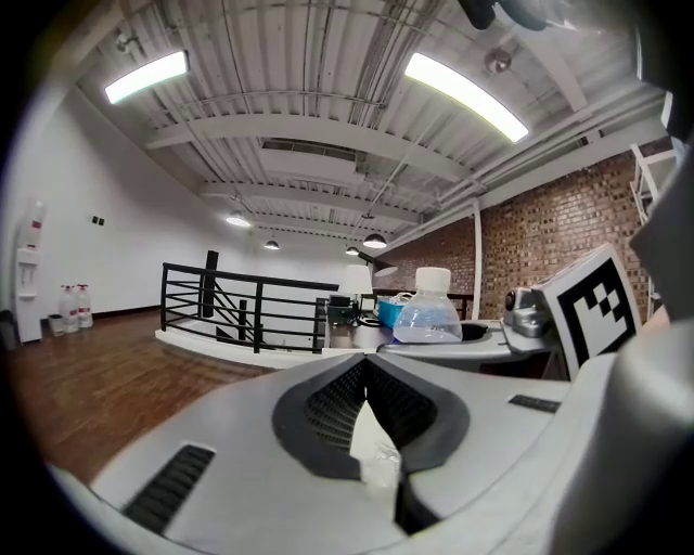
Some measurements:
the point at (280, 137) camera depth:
1.44 metres
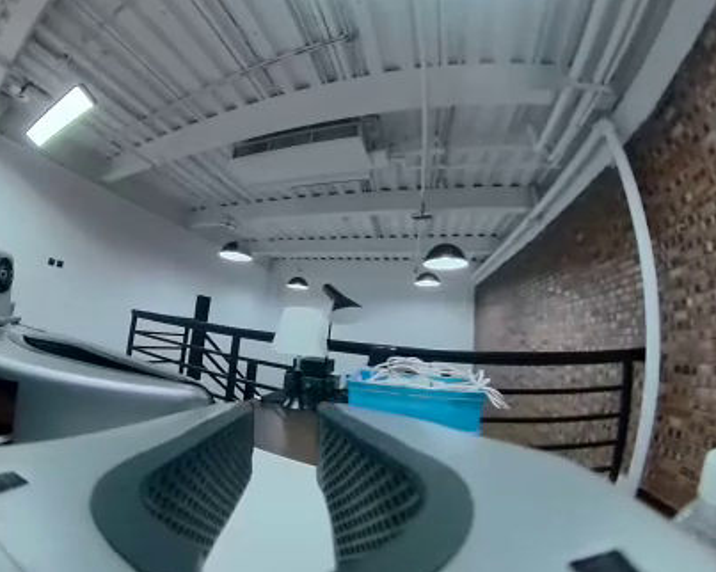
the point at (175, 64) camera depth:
1.33 metres
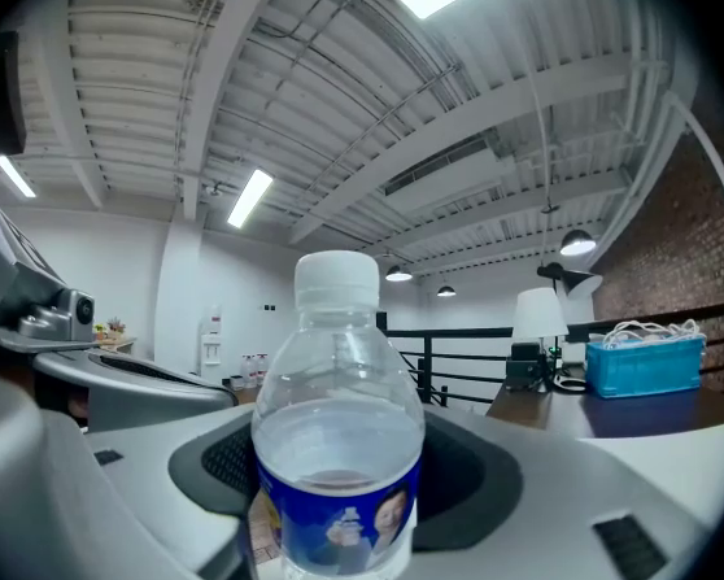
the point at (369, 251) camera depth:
4.28 metres
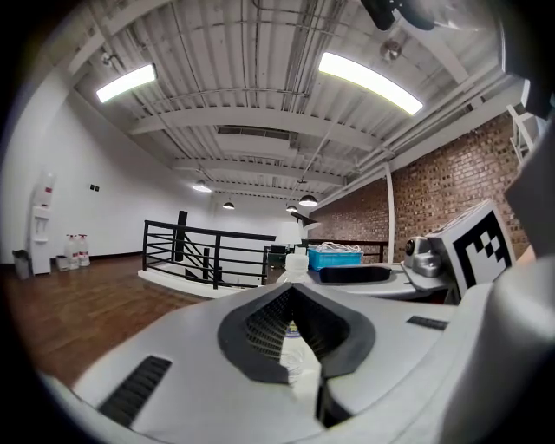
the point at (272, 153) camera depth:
2.50 metres
